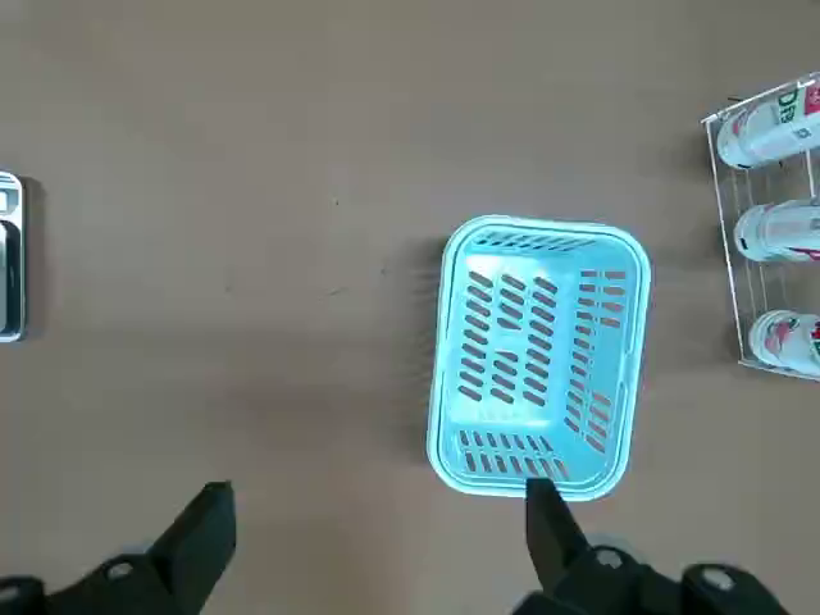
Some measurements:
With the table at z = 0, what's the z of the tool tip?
47 cm
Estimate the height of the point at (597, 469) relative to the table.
13 cm
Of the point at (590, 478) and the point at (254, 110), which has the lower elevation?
The point at (254, 110)
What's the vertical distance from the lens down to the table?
62 cm
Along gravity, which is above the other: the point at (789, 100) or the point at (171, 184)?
The point at (789, 100)
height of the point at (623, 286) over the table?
13 cm
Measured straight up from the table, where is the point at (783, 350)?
9 cm
